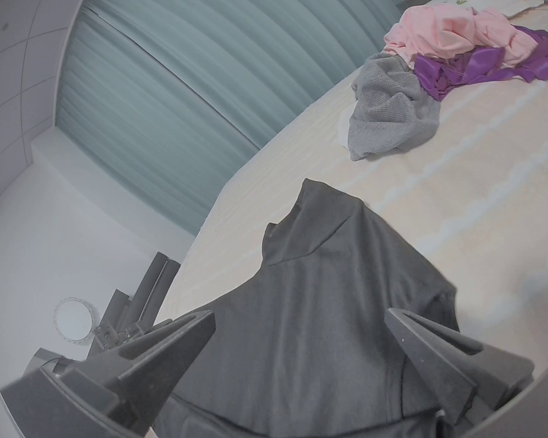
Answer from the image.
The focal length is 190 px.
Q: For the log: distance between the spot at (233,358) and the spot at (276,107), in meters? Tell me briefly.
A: About 1.49 m, straight-line.
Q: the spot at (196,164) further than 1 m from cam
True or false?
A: True
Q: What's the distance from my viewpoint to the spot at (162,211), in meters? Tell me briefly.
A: That's 2.20 m.
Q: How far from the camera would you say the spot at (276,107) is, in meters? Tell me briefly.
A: Approximately 1.30 m.
